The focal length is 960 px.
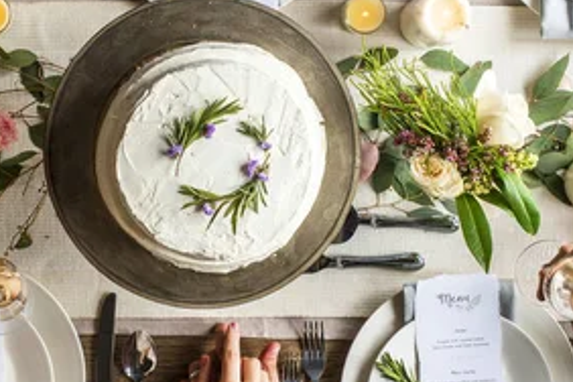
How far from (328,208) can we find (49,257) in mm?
517

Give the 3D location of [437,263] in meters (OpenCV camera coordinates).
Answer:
(0.26, 0.12, 1.68)

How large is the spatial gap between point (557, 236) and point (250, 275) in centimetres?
58

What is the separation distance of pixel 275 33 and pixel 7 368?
0.73 metres

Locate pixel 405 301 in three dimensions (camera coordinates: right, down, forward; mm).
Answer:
(200, 188, 1653)

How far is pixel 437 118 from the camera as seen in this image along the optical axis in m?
1.48

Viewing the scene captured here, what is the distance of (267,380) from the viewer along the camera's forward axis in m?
1.63

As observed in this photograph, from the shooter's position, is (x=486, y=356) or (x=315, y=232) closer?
(x=315, y=232)

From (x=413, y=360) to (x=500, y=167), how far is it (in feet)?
1.31

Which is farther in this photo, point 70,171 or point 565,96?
point 565,96

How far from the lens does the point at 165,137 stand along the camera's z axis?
130cm

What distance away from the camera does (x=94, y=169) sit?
1.40 m

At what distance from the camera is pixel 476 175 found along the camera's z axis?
1.45 m

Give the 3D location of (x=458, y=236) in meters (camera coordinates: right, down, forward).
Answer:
(0.29, 0.08, 1.68)

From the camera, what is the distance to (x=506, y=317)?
5.51 feet

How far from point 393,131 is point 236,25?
32cm

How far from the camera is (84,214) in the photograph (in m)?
1.40

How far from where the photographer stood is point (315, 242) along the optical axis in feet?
4.66

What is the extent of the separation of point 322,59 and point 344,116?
0.09 m

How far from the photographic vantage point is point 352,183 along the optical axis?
1419 mm

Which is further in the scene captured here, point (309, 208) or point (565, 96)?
point (565, 96)
